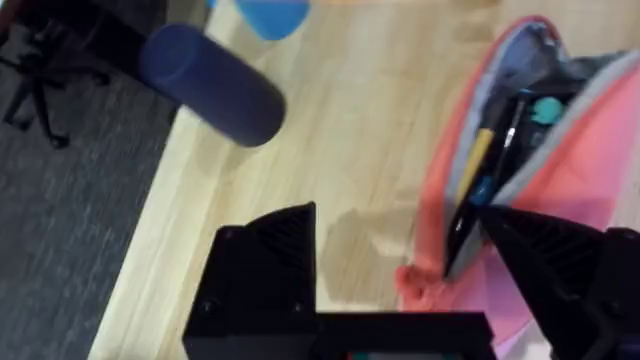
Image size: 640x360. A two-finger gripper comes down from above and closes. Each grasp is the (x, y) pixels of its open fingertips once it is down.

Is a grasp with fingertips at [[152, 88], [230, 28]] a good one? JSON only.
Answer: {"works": true}

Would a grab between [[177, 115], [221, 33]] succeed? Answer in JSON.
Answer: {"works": true}

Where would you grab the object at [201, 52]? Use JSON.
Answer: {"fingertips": [[171, 116], [228, 33]]}

